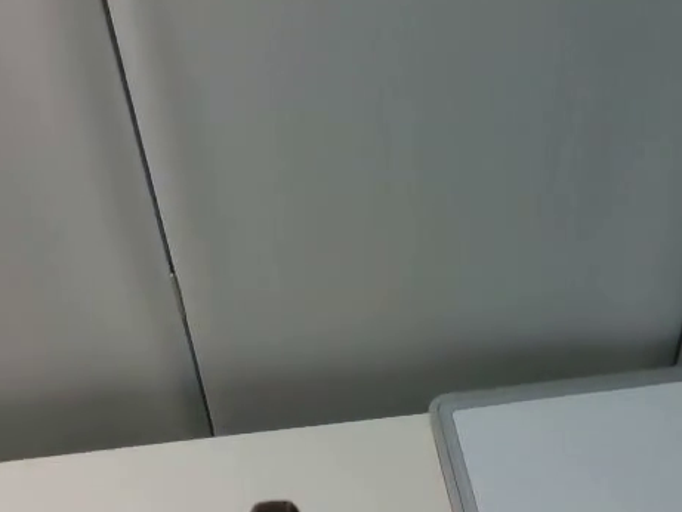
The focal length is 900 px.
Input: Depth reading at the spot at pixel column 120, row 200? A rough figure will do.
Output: approximately 0.62m
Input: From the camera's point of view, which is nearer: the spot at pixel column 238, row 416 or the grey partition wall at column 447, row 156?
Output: the grey partition wall at column 447, row 156
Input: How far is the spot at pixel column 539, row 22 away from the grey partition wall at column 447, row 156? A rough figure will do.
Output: approximately 0.10m
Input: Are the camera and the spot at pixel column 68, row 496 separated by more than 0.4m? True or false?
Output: true
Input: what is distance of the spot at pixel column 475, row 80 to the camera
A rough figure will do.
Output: approximately 0.58m
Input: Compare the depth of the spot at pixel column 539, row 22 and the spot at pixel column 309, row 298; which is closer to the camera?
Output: the spot at pixel column 539, row 22
